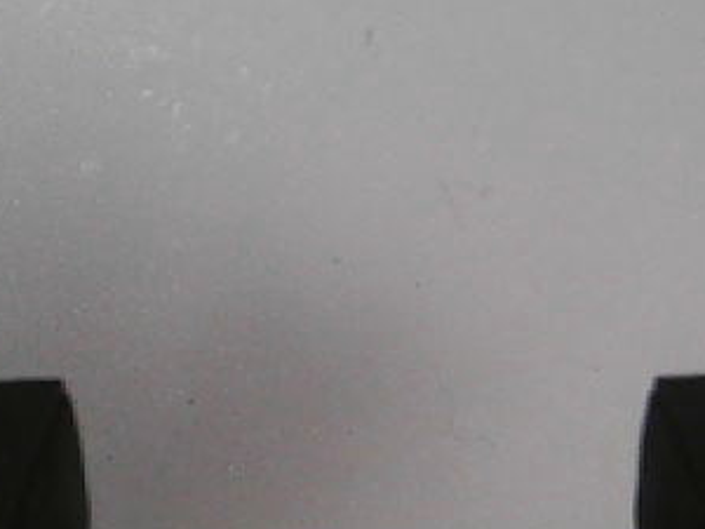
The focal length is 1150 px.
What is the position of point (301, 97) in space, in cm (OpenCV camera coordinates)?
(-1.6, -5.1, 35.2)

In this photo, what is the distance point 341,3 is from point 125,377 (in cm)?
13.4

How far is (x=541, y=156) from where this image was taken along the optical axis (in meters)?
0.353

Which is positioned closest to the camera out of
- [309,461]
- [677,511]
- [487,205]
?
[677,511]

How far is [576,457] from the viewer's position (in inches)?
13.01

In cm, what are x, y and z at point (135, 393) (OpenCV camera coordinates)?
(-6.0, 3.5, 32.5)

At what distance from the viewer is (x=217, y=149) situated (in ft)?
1.133

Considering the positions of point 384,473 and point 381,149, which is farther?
point 381,149

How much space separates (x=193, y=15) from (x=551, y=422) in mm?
163

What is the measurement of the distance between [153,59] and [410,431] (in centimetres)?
13.5

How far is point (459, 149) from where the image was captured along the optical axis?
1.154 feet

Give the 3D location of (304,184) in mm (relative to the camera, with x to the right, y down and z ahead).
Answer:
(-14, -24, 345)

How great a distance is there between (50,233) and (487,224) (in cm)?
12.8

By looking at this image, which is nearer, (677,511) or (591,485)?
(677,511)

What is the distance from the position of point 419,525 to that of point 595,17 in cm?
16.7

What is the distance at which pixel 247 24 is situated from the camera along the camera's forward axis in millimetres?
357

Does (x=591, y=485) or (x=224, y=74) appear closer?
(x=591, y=485)

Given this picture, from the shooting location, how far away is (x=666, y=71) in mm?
365

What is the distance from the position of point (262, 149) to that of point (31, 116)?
0.070 metres

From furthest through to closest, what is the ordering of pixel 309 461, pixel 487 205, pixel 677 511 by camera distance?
pixel 487 205
pixel 309 461
pixel 677 511

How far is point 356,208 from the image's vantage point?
344mm

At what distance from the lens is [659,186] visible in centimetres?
35.4

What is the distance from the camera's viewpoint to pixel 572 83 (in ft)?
1.184
